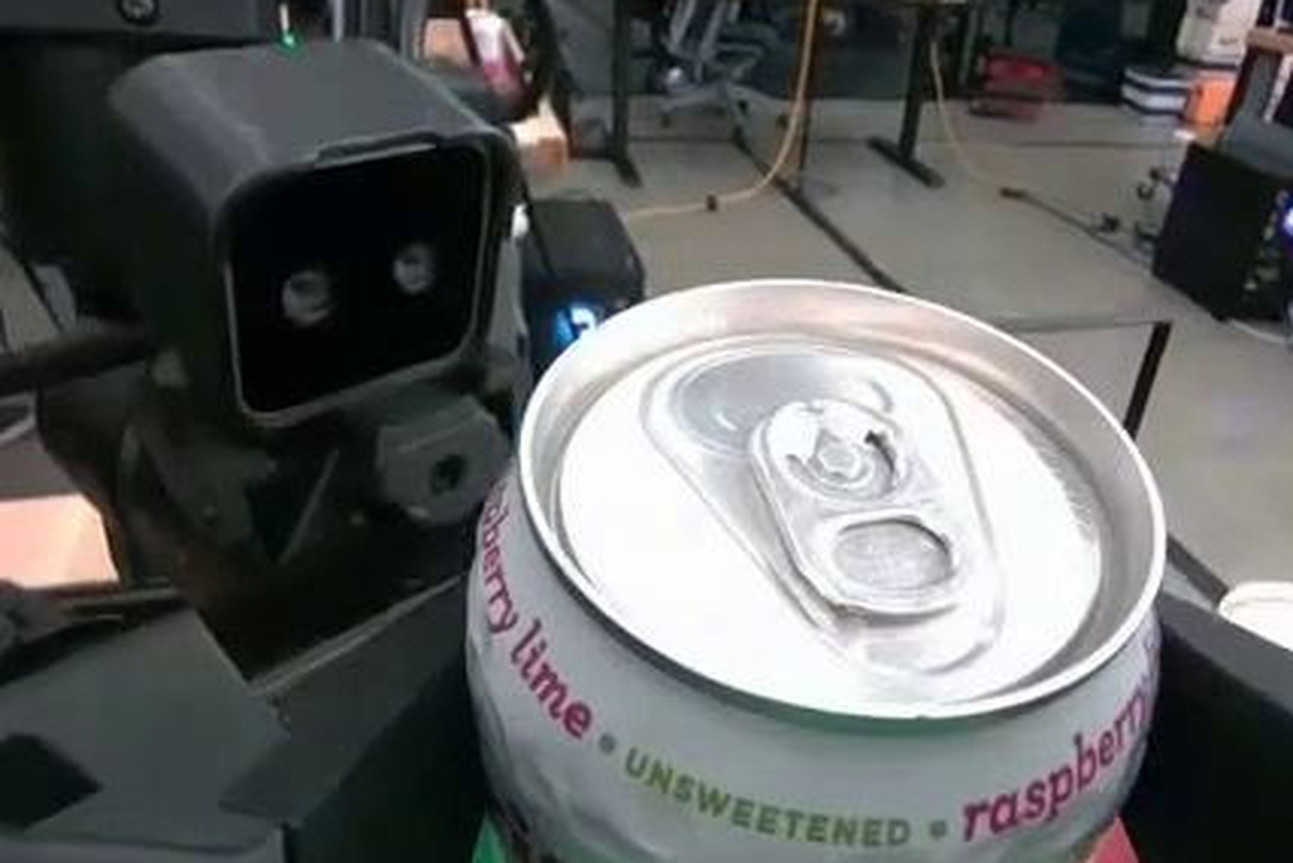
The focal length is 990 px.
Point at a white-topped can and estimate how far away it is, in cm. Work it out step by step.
Pixel: (819, 573)
Edges: (470, 646), (1155, 646)
Span in the image = 1155 − 470 = 685 px
Real span ≈ 5.7 cm
Distance from the camera = focal length × real span / span in the image = 990 × 5.7 / 685 = 8.2 cm
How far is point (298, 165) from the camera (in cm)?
13.1
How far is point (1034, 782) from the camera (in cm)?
7.3
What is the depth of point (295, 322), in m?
0.146
